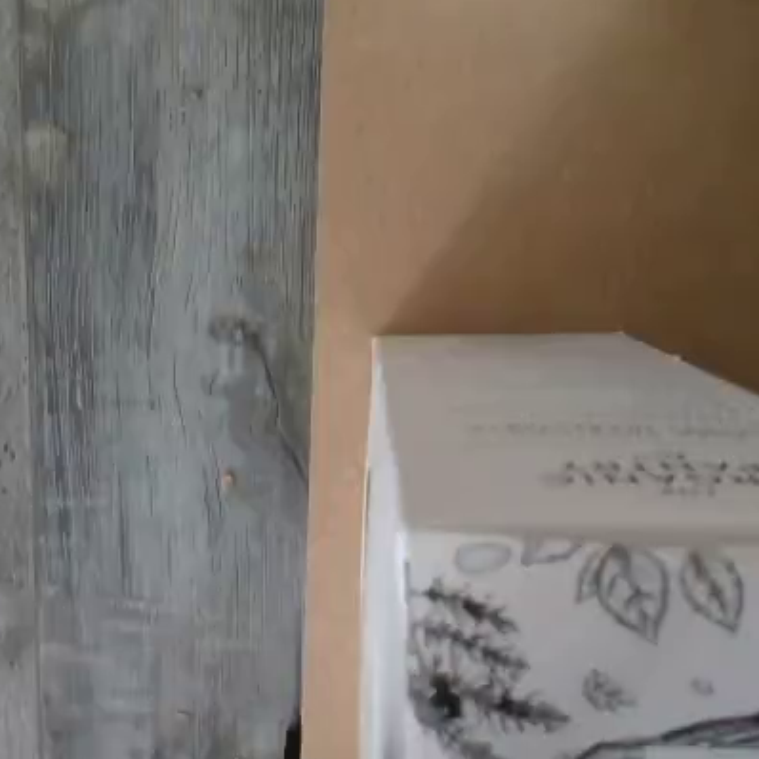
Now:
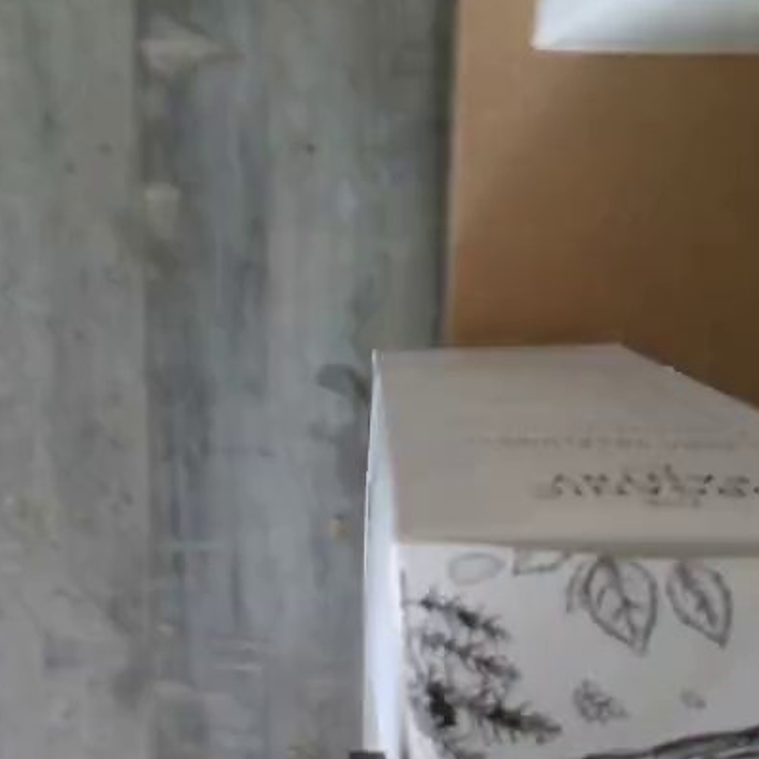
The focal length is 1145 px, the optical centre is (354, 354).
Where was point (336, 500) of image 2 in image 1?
[228, 456]
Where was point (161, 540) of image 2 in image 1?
[45, 495]
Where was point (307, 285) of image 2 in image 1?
[196, 233]
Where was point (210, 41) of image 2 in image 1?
out of view
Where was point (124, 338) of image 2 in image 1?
[7, 286]
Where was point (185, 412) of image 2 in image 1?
[71, 363]
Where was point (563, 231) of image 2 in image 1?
[433, 165]
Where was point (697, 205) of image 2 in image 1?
[568, 138]
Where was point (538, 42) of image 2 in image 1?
out of view
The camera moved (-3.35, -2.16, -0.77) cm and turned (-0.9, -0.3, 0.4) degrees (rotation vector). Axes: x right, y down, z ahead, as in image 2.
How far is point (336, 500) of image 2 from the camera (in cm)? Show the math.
Same point in image 1: (228, 456)
Lens distortion: small
Corrected for the turn = (228, 456) rotated by (0.9, 0.3, -0.4) degrees = (235, 439)
Shift in x = 235 − 336 = -101 px
Pixels from centre = 235 − 354 = -119 px
Depth = (focal length × move right − pixels from centre × move ahead) / shift = (1145 × (-3.35) − (-119) × (-0.77)) / (-101) = (-3835.75 − 91.63) / (-101) = -3927.38 / (-101) = 38.9 cm
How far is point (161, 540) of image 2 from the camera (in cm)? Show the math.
Same point in image 1: (45, 495)
Lens distortion: small
Corrected for the turn = (45, 495) rotated by (0.9, 0.3, -0.4) degrees = (53, 479)
Shift in x = 53 − 161 = -108 px
Pixels from centre = 53 − 354 = -301 px
Depth = (focal length × move right − pixels from centre × move ahead) / shift = (1145 × (-3.35) − (-301) × (-0.77)) / (-108) = (-3835.75 − 231.77) / (-108) = -4067.52 / (-108) = 37.7 cm
